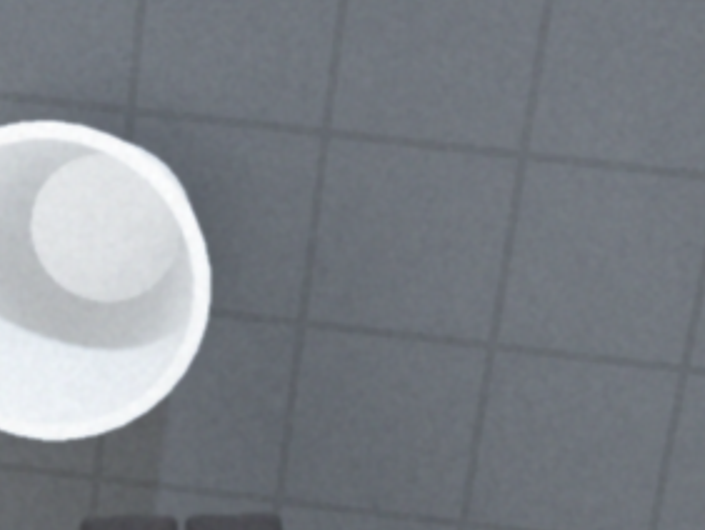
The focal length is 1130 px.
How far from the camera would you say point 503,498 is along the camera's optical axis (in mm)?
335

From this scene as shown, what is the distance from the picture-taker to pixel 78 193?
307mm

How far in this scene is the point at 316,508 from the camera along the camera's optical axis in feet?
1.090

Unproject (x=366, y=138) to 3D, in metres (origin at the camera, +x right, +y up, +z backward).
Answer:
(0.003, 0.035, -0.313)

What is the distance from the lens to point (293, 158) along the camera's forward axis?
31.3 cm

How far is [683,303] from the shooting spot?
0.327 metres

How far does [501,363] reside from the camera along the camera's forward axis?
327 millimetres

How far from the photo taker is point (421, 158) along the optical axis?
0.315 meters

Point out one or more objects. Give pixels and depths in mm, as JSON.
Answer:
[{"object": "cup", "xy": [51, 278], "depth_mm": 310}]

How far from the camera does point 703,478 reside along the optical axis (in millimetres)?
337
